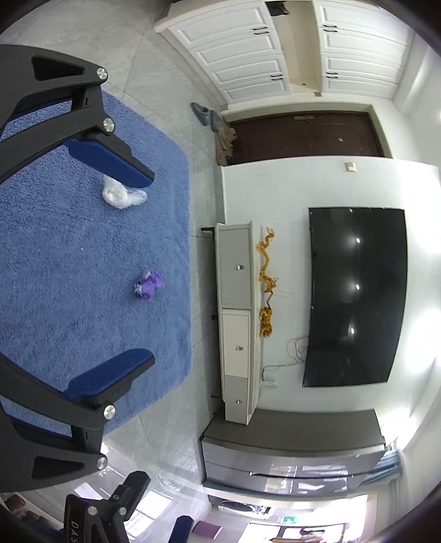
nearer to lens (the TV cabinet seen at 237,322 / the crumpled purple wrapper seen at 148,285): crumpled purple wrapper
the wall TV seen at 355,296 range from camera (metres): 1.36
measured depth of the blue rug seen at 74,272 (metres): 0.24
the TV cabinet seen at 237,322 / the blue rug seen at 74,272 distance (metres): 1.44
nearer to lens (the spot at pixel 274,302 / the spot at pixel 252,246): spot at pixel 252,246
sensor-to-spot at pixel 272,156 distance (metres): 2.17
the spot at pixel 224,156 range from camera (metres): 2.06
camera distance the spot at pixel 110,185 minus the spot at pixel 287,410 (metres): -1.44
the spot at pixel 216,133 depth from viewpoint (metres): 1.94
